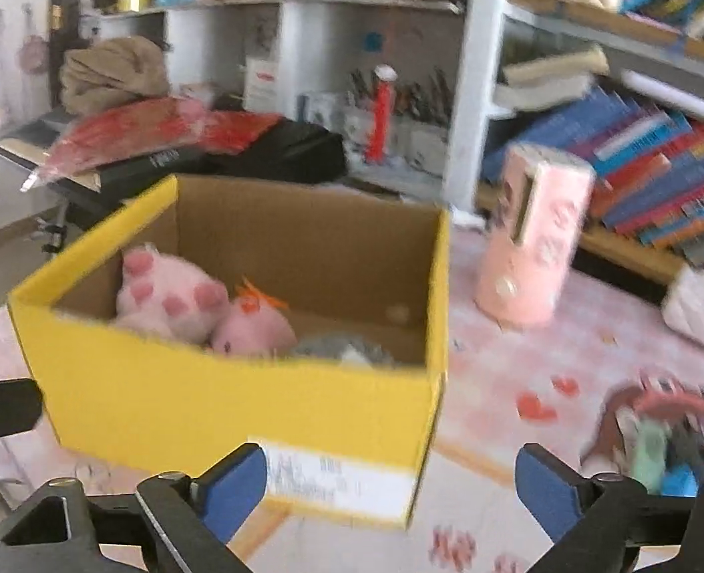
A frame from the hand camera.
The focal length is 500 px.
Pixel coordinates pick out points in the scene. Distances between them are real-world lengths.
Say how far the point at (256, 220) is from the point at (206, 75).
94.4 centimetres.
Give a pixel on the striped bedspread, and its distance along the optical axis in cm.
Striped bedspread not visible.
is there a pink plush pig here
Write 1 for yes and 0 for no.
1
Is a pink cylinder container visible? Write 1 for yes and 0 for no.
1
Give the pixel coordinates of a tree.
No tree in view.
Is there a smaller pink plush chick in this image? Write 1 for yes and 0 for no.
1
